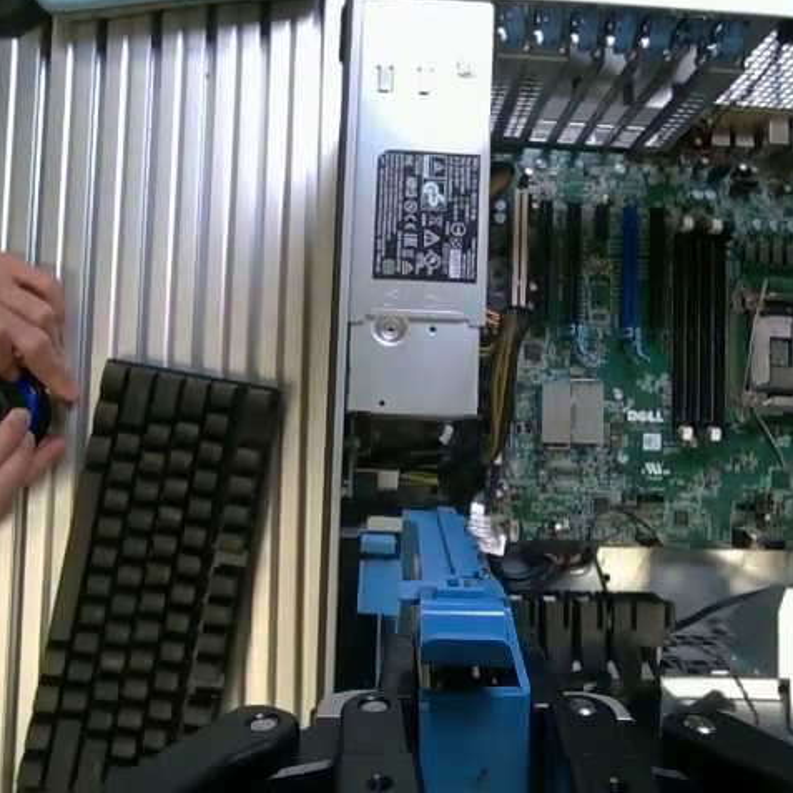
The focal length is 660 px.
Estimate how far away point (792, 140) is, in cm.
45.6
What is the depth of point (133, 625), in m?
0.437
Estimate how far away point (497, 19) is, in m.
0.338
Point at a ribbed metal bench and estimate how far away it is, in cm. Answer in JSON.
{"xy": [178, 195], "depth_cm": 48.2}
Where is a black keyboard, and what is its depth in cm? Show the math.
Pixel: (152, 559)
Edge pixels: (69, 574), (238, 610)
Size in the image = √((238 − 69)² + (610 − 574)²) = 173 px
Actual size ≈ 11.5 cm
Depth = focal length × actual size ÷ size in the image = 660 × 11.5 ÷ 173 = 43.9 cm
